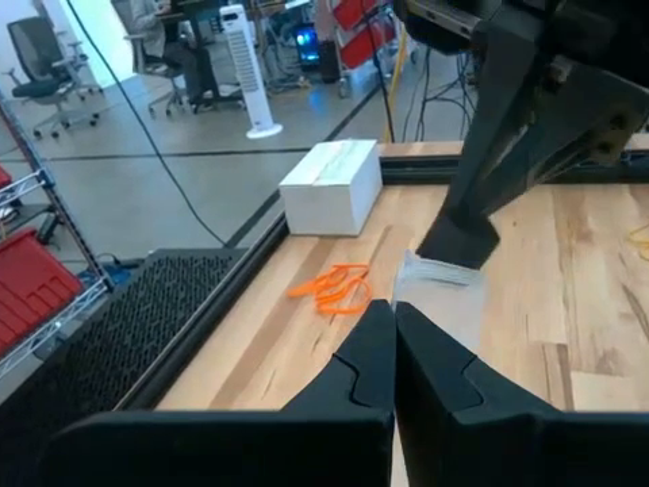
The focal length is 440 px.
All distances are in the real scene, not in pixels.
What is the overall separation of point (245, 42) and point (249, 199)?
1299 millimetres

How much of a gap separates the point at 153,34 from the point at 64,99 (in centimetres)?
125.0

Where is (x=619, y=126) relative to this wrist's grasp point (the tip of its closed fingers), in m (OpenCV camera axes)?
(0.094, -0.065, 0.050)

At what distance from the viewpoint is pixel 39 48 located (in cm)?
437.9

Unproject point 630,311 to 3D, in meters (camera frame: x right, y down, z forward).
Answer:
(0.289, 0.065, 0.392)

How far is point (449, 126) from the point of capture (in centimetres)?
272.9

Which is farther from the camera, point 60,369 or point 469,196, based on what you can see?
point 60,369

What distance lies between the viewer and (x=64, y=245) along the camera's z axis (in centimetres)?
248.4

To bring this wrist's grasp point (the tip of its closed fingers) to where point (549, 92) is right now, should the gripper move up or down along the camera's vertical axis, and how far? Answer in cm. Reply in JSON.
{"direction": "up", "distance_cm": 8.6}

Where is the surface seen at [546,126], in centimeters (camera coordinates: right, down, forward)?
(8.6, -4.5, 16.4)

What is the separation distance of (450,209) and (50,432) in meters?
0.660

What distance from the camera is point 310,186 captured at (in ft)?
1.891

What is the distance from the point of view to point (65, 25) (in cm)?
453.4

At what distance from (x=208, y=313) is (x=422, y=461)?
45.4 centimetres

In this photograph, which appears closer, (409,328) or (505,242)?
(409,328)

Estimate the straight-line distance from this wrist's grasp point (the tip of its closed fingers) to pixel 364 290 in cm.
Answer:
39.3

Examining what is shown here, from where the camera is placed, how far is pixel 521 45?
0.163m

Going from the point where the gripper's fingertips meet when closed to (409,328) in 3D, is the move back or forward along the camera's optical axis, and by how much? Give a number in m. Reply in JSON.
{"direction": "back", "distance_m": 0.021}

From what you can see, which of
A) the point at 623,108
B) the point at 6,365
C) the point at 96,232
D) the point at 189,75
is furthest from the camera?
the point at 189,75

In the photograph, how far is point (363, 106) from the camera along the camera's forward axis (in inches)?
138.58

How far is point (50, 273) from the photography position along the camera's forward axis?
1.190 m

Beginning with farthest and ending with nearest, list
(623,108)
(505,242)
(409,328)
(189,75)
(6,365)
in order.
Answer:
1. (189,75)
2. (6,365)
3. (505,242)
4. (623,108)
5. (409,328)

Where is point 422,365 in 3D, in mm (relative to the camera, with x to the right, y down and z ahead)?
(16, 20, 72)

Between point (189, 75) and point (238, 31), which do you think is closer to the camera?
point (238, 31)

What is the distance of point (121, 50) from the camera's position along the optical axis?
14.797 feet

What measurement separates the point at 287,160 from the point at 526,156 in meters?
2.770

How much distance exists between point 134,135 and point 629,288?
14.189ft
